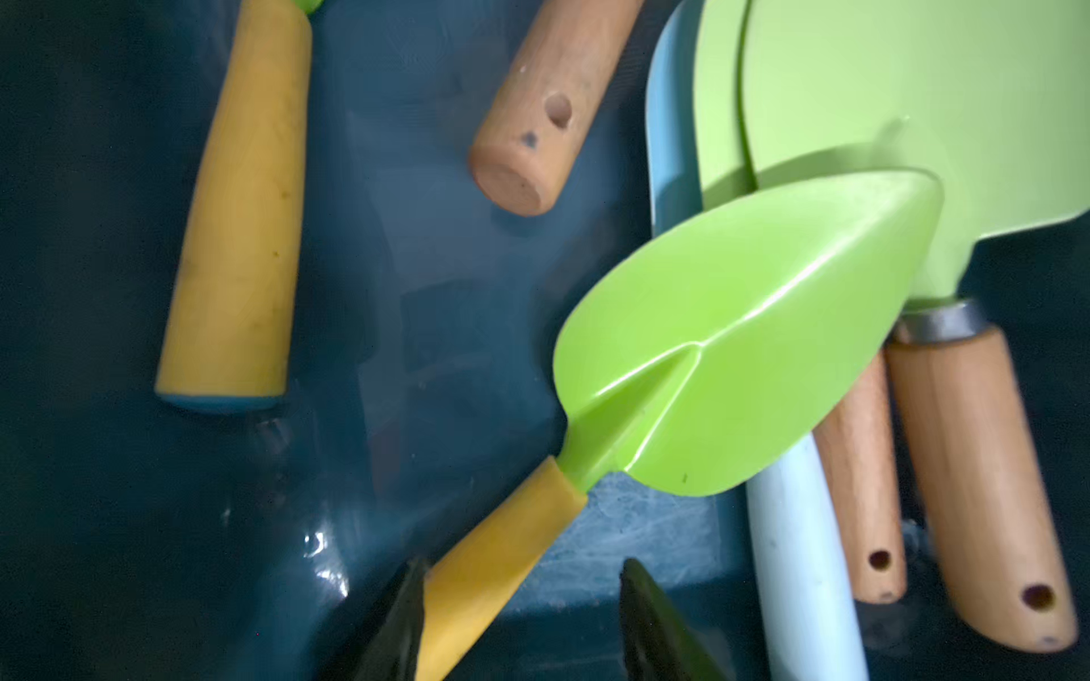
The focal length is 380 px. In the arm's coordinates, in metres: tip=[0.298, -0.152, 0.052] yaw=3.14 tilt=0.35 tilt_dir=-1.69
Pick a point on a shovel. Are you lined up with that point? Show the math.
Shovel: pixel (713, 346)
Going straight down, the gripper lands at: (526, 502)
Error right in the picture ≈ 0.049 m
Error up in the picture ≈ 0.045 m
Picture right, in the arm's axes = (cos(yaw), sin(yaw)) = (cos(3.14), sin(3.14)) = (-1.000, 0.002)
Picture up, in the arm's axes = (-sin(yaw), cos(yaw)) = (-0.002, -1.000)
Move = error right × picture right + error up × picture up = 0.049 × (-1.000, 0.002) + 0.045 × (-0.002, -1.000) = (-0.049, -0.045) m
Goal = tip + move = (0.298, -0.152) + (-0.049, -0.045) = (0.249, -0.197) m
Length of the move = √((-0.049)² + (-0.045)²) = 0.067 m
Lined up (within 0.02 m)? 0.067 ≥ 0.02, so no
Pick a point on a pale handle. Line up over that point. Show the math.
Pale handle: pixel (531, 133)
Going straight down, the gripper lands at: (526, 502)
Error right in the picture ≈ 0.001 m
Error up in the picture ≈ 0.091 m
Picture right, in the arm's axes = (cos(yaw), sin(yaw)) = (cos(3.14), sin(3.14)) = (-1.000, 0.002)
Picture up, in the arm's axes = (-sin(yaw), cos(yaw)) = (-0.002, -1.000)
Move = error right × picture right + error up × picture up = 0.001 × (-1.000, 0.002) + 0.091 × (-0.002, -1.000) = (-0.001, -0.091) m
Goal = tip + move = (0.298, -0.152) + (-0.001, -0.091) = (0.297, -0.243) m
Length of the move = √((-0.001)² + (-0.091)²) = 0.091 m
Lined up before moving (within 0.02 m)? 0.091 ≥ 0.02, so no
